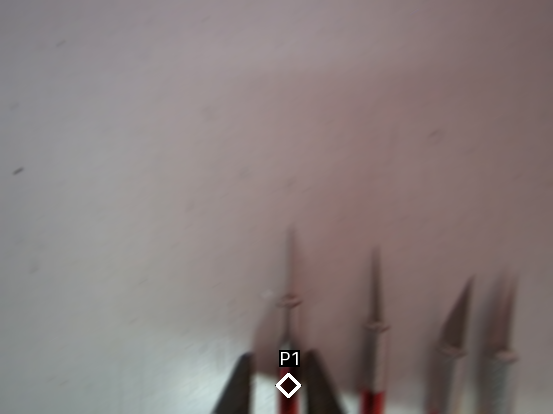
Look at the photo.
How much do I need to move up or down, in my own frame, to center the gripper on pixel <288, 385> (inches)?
down 0.3 in
